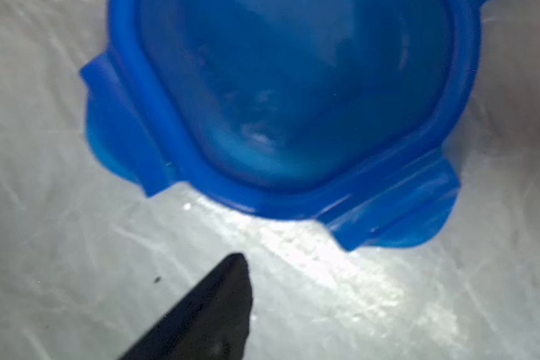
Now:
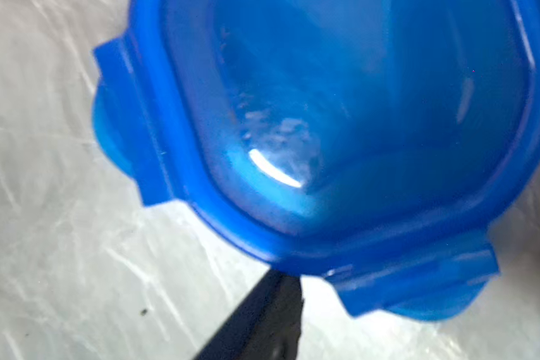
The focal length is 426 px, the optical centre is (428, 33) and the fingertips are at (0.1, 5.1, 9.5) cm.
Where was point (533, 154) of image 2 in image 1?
[467, 78]
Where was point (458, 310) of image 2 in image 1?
[438, 228]
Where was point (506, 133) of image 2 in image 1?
[443, 66]
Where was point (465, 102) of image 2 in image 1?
[405, 49]
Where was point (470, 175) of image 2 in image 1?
[420, 106]
